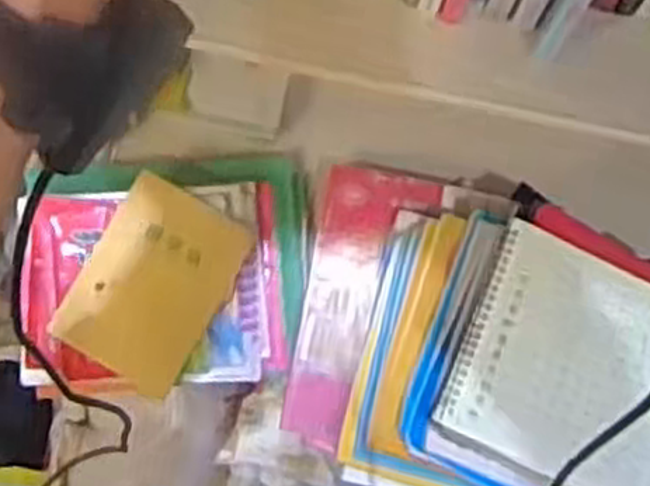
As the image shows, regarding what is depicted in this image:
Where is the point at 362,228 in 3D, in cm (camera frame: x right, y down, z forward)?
(3.6, -1.6, 104.7)

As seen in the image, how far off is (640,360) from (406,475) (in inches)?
9.08

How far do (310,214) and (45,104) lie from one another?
723 millimetres

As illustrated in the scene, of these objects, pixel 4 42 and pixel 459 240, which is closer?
pixel 4 42

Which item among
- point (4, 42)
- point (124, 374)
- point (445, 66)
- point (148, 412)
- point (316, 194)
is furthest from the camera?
point (148, 412)

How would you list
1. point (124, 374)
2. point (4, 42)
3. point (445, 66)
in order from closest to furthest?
point (4, 42)
point (445, 66)
point (124, 374)

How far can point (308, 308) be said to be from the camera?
104.2 cm

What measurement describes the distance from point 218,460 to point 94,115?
101.8cm

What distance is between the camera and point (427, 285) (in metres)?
0.994

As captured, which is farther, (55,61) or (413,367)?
(413,367)

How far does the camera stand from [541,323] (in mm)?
936

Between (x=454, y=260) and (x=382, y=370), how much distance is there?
12.1cm

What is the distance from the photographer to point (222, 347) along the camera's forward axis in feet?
3.300

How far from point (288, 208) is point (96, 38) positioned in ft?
2.329

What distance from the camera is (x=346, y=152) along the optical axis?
3.610 feet

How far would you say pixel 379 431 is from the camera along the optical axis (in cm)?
97.6

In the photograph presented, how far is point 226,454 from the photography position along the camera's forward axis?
133.1cm

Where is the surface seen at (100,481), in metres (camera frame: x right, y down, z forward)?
(-0.289, 0.303, 1.357)

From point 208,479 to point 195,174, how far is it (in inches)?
19.13

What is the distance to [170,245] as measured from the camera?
1.005m

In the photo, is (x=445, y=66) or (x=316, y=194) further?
(x=316, y=194)

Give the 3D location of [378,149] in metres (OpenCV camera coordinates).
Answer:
(0.055, -0.099, 1.108)

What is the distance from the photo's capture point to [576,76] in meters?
0.758
